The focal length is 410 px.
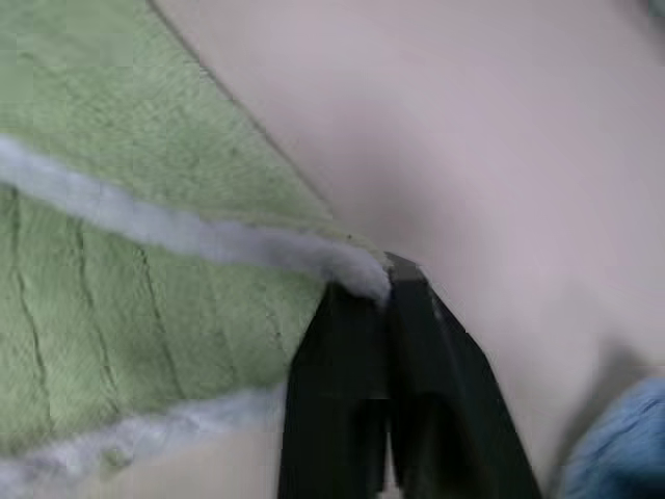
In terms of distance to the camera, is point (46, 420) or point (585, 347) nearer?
point (46, 420)

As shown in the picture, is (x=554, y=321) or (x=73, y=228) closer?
(x=73, y=228)

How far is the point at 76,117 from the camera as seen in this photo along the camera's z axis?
9.5 centimetres

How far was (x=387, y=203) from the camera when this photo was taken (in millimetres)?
121

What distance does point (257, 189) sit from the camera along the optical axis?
101mm

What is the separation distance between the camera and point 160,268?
0.095 meters

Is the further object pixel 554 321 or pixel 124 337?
pixel 554 321

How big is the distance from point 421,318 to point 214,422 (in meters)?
0.055

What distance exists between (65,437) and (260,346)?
4.8 centimetres

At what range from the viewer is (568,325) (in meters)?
0.134

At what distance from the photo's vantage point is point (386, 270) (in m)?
0.075

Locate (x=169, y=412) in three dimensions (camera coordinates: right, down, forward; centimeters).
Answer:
(-3.6, 3.7, 9.2)

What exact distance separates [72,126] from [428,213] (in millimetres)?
100

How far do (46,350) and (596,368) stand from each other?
15.6 centimetres

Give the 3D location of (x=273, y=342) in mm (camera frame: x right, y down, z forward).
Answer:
(-12, 22, 94)

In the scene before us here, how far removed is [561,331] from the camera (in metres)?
0.132

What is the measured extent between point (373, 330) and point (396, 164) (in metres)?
0.078

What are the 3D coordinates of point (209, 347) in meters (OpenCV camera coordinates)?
(-0.028, 0.023, 0.095)

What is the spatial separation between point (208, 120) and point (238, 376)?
0.063 m

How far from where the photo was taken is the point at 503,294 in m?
0.131

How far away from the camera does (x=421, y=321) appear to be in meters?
0.066
